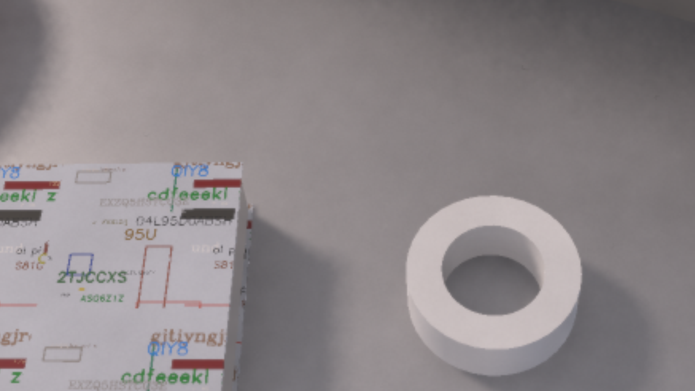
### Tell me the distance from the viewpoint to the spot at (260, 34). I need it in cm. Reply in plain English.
48.0 cm or so.

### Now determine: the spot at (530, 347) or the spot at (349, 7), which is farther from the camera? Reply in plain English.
The farther one is the spot at (349, 7).

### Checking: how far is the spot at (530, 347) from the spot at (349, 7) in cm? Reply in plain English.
Best guess: 16.2 cm.

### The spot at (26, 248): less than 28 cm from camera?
no

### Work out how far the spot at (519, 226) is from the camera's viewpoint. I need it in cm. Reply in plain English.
Roughly 40.6 cm from the viewpoint.

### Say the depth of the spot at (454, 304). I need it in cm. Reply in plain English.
Around 39.3 cm.

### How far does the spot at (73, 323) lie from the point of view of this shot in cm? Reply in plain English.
Around 38.9 cm.

